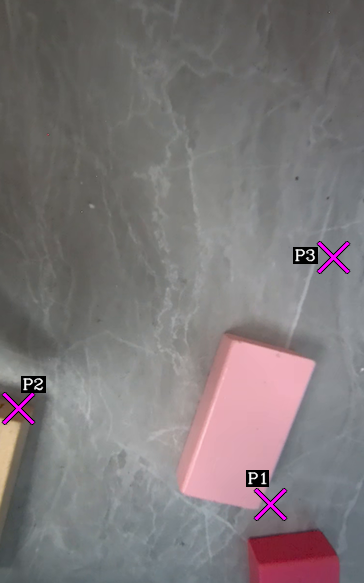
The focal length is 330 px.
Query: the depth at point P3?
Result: 5.1 inches.
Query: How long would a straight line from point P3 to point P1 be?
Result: 4.1 inches.
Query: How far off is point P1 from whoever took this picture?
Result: 5.1 inches.
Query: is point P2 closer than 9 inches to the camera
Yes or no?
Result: Yes.
